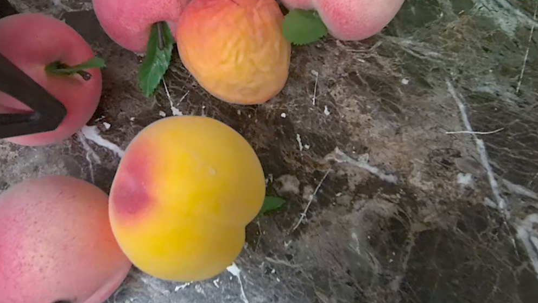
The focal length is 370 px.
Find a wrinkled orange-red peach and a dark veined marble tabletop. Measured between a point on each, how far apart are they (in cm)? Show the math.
Wrinkled orange-red peach: pixel (234, 42), depth ~ 20.3 cm
Dark veined marble tabletop: pixel (382, 236), depth ~ 22.4 cm
Gap in the image plane ~ 14.0 cm
Depth gap = 22.4 - 20.3 = 2.1 cm
Distance = sqrt(gap in the image plane**2 + depth gap**2) = sqrt(14.0**2 + 2.1**2) = 14.2 cm
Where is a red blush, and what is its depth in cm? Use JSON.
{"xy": [134, 195], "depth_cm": 17.5}
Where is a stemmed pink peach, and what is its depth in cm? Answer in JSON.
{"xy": [50, 40], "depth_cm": 21.6}
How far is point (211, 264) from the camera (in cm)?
18.3
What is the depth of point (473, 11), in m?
0.260
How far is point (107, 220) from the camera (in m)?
0.199
